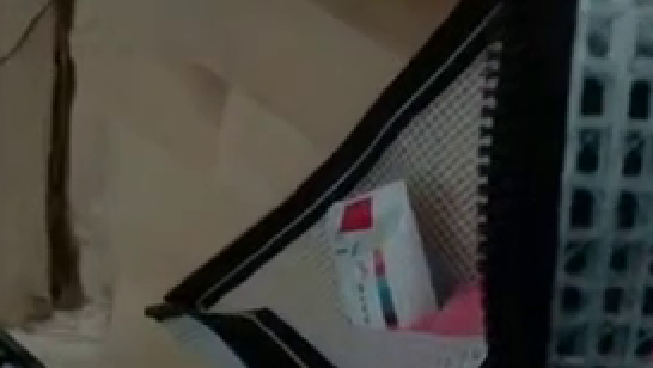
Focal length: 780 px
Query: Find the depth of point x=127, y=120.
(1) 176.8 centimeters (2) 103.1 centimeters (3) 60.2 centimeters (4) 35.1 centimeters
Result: (4) 35.1 centimeters
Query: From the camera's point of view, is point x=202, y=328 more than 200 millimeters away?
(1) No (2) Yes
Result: (2) Yes
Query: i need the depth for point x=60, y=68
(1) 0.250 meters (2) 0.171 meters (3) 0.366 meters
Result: (3) 0.366 meters
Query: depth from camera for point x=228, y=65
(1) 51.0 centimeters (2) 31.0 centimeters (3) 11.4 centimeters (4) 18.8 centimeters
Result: (2) 31.0 centimeters
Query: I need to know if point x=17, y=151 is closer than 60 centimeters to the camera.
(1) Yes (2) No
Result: (1) Yes
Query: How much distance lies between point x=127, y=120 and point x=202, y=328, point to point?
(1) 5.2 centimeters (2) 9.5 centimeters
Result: (2) 9.5 centimeters
